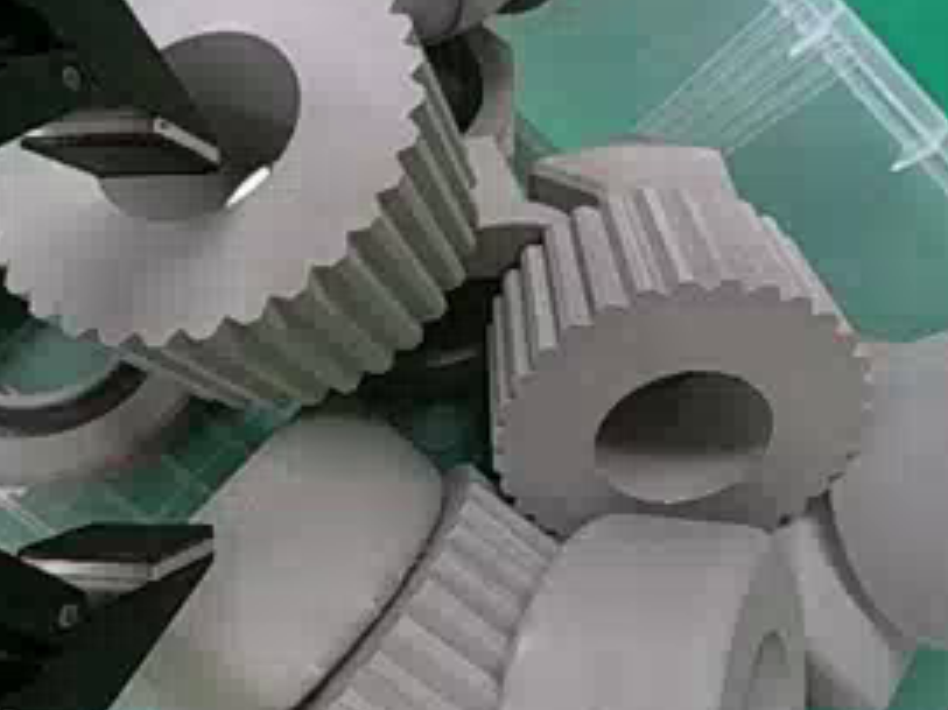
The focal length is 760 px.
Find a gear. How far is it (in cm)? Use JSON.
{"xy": [264, 299], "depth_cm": 14.8}
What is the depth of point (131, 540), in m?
0.137
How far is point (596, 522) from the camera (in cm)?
20.2
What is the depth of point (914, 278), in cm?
26.3
